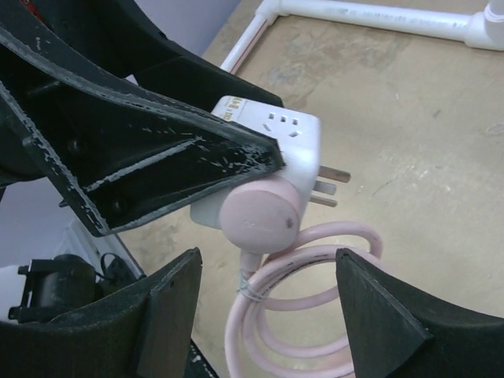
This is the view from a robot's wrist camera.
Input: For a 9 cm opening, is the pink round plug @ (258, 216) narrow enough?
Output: Yes
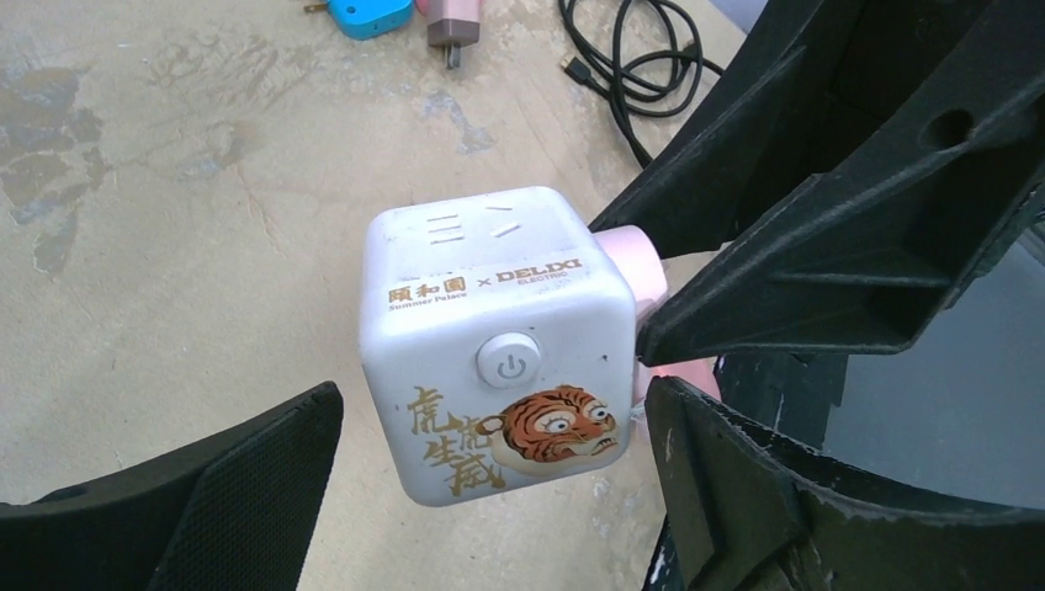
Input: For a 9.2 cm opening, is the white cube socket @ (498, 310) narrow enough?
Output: Yes
